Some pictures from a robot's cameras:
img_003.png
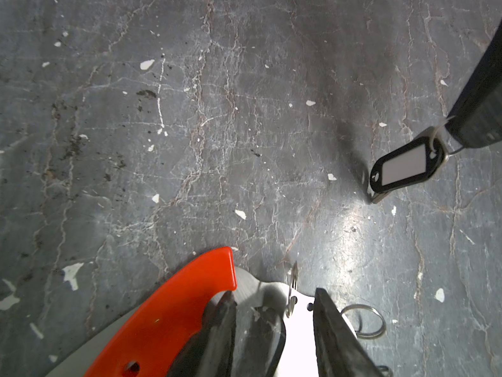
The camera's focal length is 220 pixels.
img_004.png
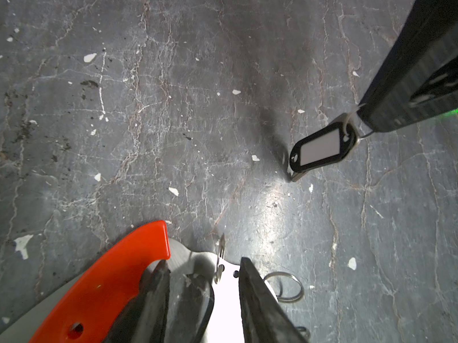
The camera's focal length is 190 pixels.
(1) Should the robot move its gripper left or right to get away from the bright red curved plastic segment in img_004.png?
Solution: right
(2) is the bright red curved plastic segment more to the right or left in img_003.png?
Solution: left
